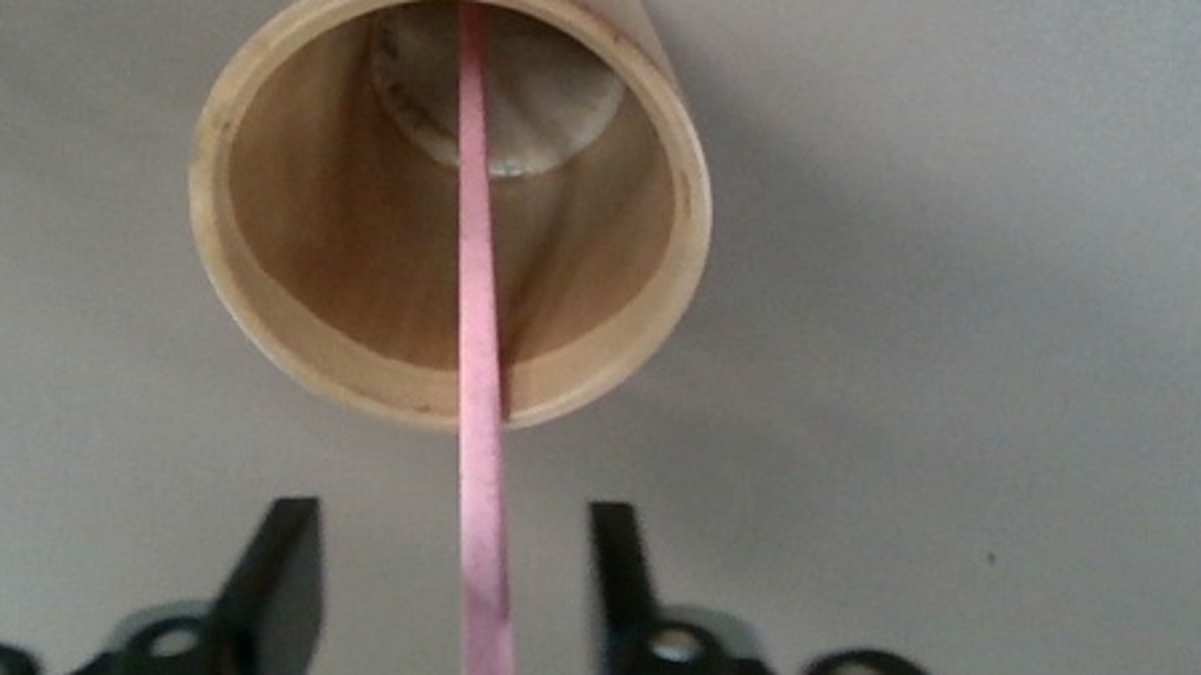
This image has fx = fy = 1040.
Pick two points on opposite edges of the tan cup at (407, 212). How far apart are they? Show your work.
True size ≈ 8.2 cm
Edge pixels: (227, 303), (673, 80)
Size in pixels = √((673 - 227)² + (303 - 80)²) = 499 px
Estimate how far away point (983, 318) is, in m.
0.309
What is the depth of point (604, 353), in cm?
17.8
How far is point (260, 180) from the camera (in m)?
0.186
